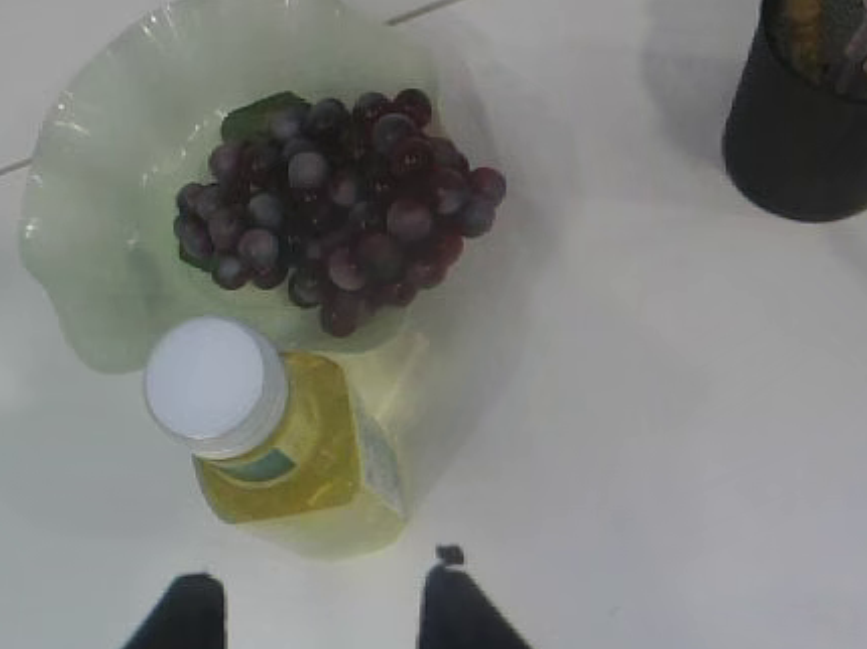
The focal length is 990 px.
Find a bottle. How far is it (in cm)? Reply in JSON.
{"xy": [293, 462], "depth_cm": 33.1}
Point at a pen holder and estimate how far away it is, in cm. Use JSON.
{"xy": [813, 156], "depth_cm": 41.2}
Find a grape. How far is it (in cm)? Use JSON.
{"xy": [410, 220], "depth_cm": 40.2}
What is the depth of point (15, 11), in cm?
61.9
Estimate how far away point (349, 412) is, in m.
0.355
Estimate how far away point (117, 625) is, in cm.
48.8
